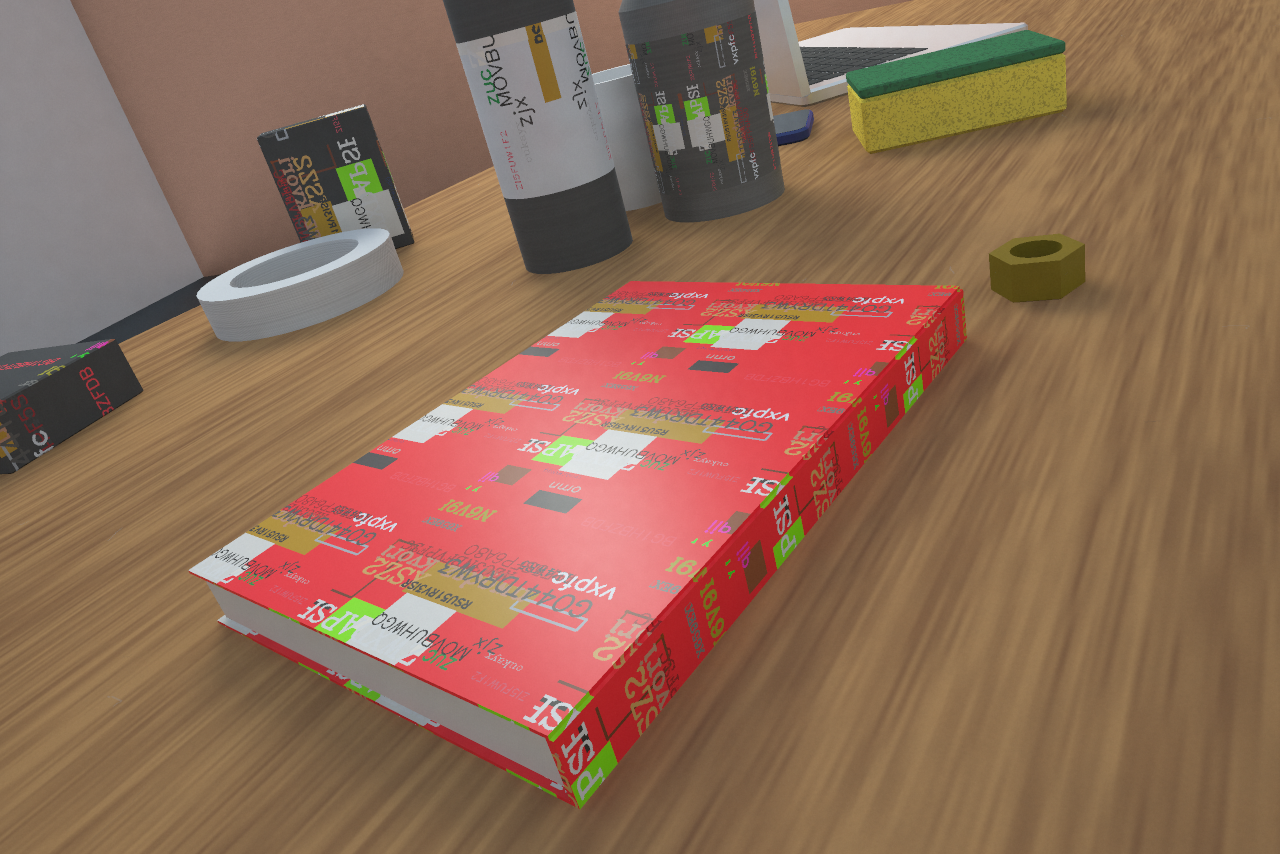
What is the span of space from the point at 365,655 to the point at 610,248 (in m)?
0.306

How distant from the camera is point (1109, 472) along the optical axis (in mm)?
209

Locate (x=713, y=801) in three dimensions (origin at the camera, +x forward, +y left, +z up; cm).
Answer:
(15.5, -1.3, -6.5)

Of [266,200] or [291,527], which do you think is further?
[266,200]

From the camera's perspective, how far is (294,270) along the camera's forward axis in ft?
1.840

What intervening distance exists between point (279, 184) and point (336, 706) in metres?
0.455

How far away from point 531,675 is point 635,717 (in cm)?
2.1

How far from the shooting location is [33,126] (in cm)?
349.9

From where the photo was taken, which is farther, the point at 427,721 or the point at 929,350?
the point at 929,350

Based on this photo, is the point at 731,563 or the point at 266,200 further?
the point at 266,200

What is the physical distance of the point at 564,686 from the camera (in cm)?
16.2

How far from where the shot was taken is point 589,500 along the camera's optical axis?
21.8cm

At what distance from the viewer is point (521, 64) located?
0.414m

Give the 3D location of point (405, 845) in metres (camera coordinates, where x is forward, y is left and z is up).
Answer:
(0.163, 0.043, -0.076)

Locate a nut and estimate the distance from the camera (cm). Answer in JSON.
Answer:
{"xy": [1037, 271], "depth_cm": 29.3}

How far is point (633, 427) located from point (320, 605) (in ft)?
0.302

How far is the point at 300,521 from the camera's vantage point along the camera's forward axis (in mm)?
245

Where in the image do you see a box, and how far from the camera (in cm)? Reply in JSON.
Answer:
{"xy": [335, 176], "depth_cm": 57.5}

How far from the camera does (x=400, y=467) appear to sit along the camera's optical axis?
0.260 meters
